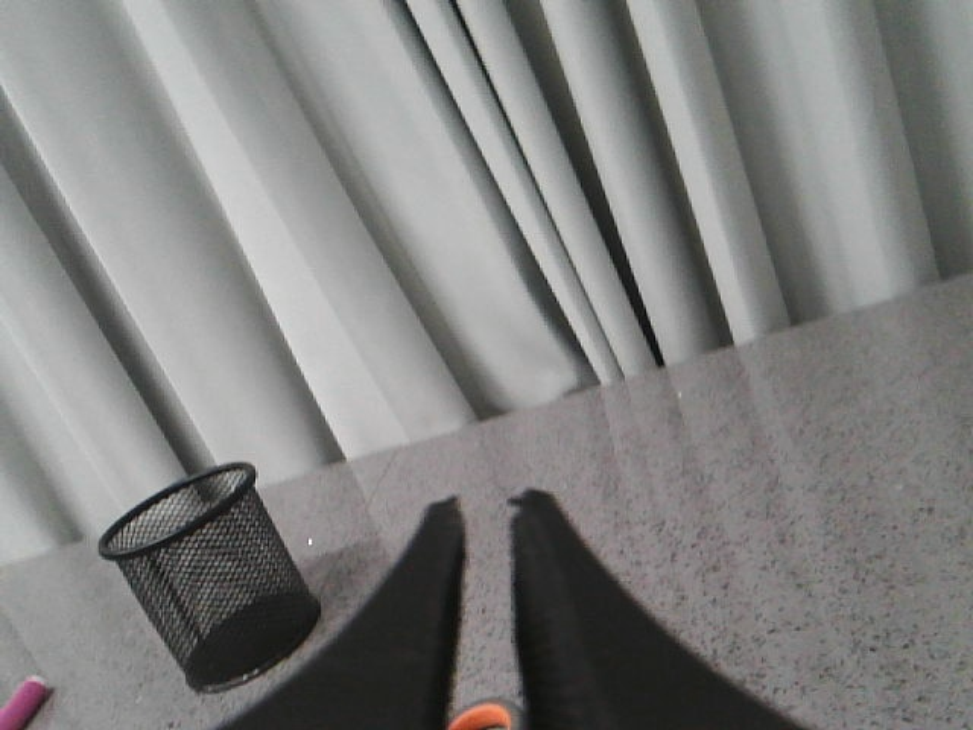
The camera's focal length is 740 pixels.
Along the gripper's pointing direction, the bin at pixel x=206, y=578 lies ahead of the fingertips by 23.0 cm.
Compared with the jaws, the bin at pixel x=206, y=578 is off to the left.
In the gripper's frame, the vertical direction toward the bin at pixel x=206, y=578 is down.
